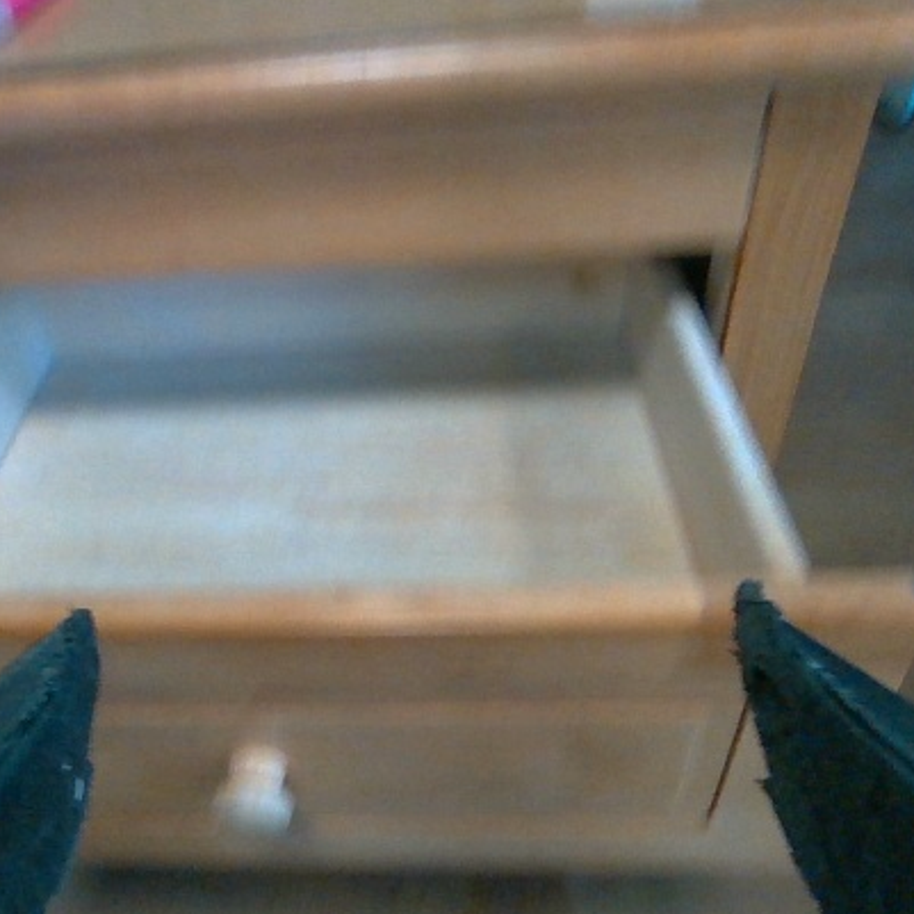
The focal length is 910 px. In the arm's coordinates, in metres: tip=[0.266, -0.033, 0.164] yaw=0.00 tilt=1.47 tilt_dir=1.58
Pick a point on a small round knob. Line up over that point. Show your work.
Small round knob: pixel (258, 787)
Where the gripper would land: below the picture
Gap right in the picture ≈ -0.053 m
Gap up in the picture ≈ 0.096 m
Picture right, in the arm's axes = (cos(yaw), sin(yaw)) = (cos(0.00), sin(0.00)) = (1.000, 0.000)
Picture up, in the arm's axes = (-sin(yaw), cos(yaw)) = (0.000, 1.000)
Move = gap right × picture right + gap up × picture up = -0.053 × (1.000, 0.000) + 0.096 × (0.000, 1.000) = (-0.053, 0.096) m
Target = tip + move = (0.266, -0.033) + (-0.053, 0.096) = (0.213, 0.063) m
Length of the move = √((-0.053)² + 0.096²) = 0.110 m
Lined up before the move (within 0.02 m)? 0.110 ≥ 0.02, so no
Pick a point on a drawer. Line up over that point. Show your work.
Drawer: pixel (511, 753)
Where the gripper would land: below the picture
Gap right in the picture ≈ 0.026 m
Gap up in the picture ≈ 0.097 m
Picture right, in the arm's axes = (cos(yaw), sin(yaw)) = (cos(0.00), sin(0.00)) = (1.000, 0.000)
Picture up, in the arm's axes = (-sin(yaw), cos(yaw)) = (0.000, 1.000)
Move = gap right × picture right + gap up × picture up = 0.026 × (1.000, 0.000) + 0.097 × (0.000, 1.000) = (0.026, 0.097) m
Target = tip + move = (0.266, -0.033) + (0.026, 0.097) = (0.292, 0.064) m
Length of the move = √(0.026² + 0.097²) = 0.100 m
Lined up before the move (within 0.02 m)? 0.100 ≥ 0.02, so no
